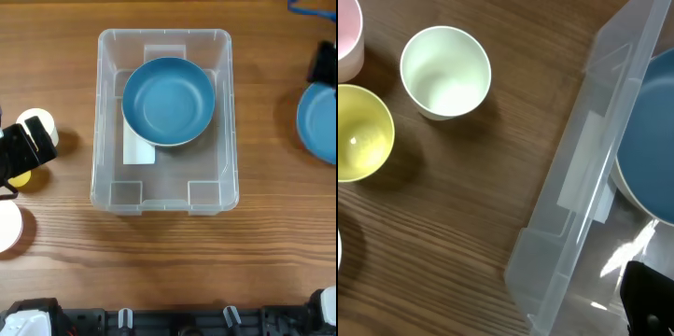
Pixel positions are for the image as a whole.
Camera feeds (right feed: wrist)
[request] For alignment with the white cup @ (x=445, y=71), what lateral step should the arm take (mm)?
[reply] left 35 mm
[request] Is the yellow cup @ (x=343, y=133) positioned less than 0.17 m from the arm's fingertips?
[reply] no
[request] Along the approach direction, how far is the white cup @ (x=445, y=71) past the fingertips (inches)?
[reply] 10.7 in
